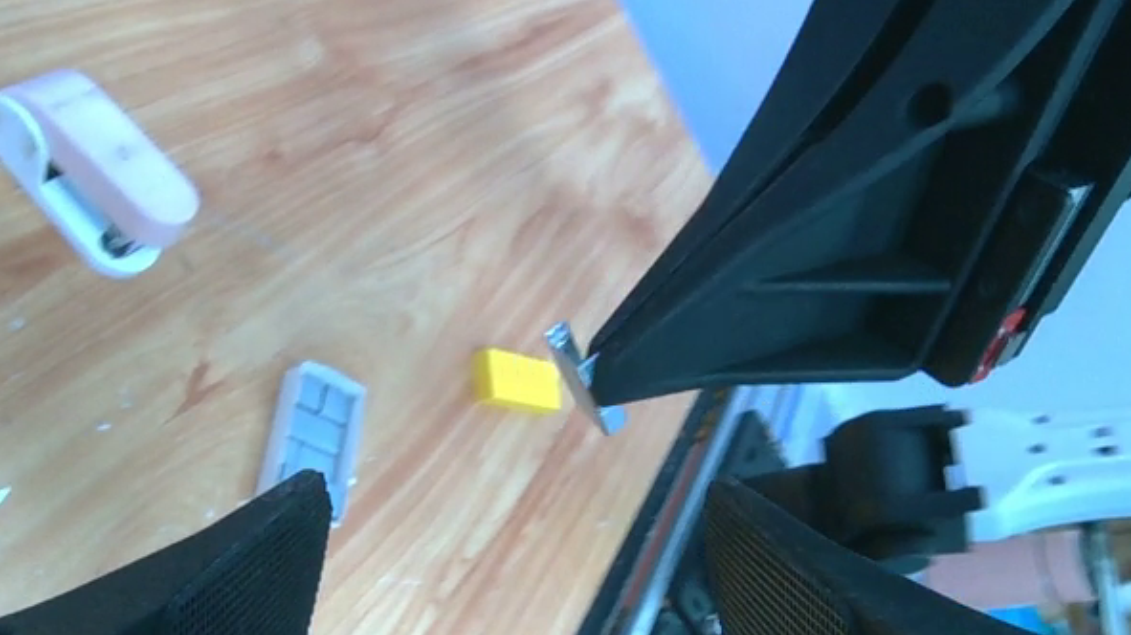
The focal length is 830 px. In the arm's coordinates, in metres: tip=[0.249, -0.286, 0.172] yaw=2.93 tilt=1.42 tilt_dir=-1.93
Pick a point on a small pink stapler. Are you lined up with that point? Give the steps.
Small pink stapler: at (98, 175)
Going straight down, the gripper lands at: (126, 611)
Gap right in the image: about -0.054 m
Gap up in the image: about 0.115 m
Image right, in the arm's axes = (cos(yaw), sin(yaw)) = (cos(2.93), sin(2.93)) = (-0.978, 0.210)
Image up, in the arm's axes = (-sin(yaw), cos(yaw)) = (-0.210, -0.978)
Move = gap right * image right + gap up * image up = -0.054 * (-0.978, 0.210) + 0.115 * (-0.210, -0.978) = (0.029, -0.124) m
Target = tip + move = (0.249, -0.286) + (0.029, -0.124) = (0.278, -0.410) m
Length of the move = sqrt(0.029^2 + (-0.124)^2) = 0.127 m
Lined up (within 0.02 m)? 0.127 >= 0.02, so no
